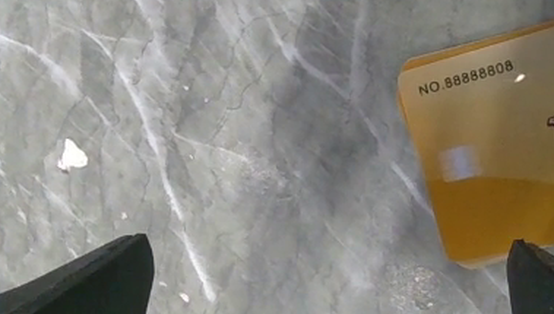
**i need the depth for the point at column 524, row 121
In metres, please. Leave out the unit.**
0.155

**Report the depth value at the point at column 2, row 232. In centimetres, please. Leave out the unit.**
24.7

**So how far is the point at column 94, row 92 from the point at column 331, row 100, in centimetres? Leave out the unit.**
8.3

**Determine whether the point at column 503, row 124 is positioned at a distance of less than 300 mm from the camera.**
yes

